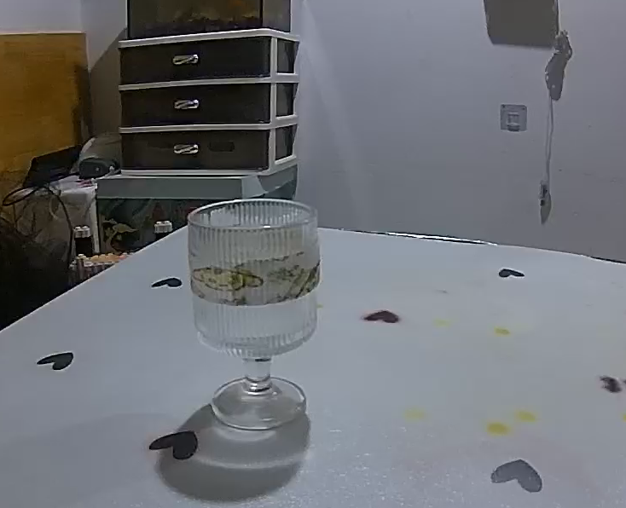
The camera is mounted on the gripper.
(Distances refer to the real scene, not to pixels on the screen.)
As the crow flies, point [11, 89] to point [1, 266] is 0.502 m.
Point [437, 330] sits 0.489 m from the camera.
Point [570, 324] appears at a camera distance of 0.504 m.
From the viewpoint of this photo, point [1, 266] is 0.902 m away.
